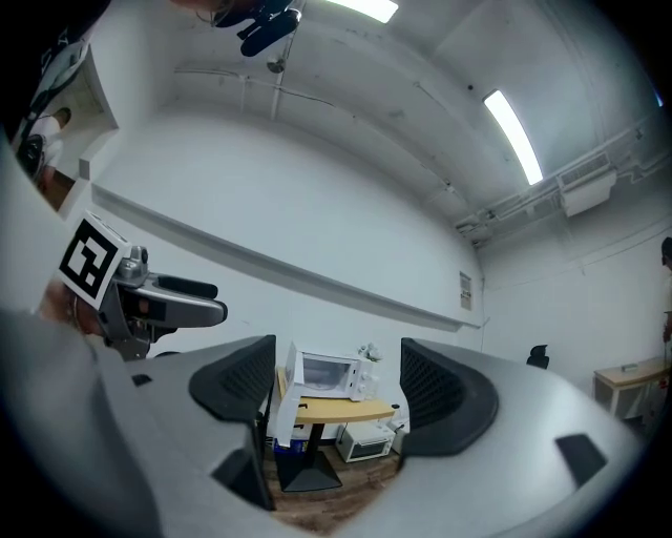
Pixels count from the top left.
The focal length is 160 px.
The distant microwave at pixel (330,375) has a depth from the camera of 93.5 cm.
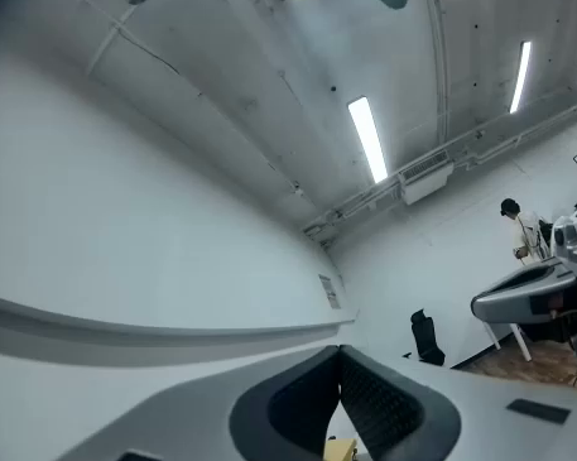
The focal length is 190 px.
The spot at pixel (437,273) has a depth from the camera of 271.3 cm.
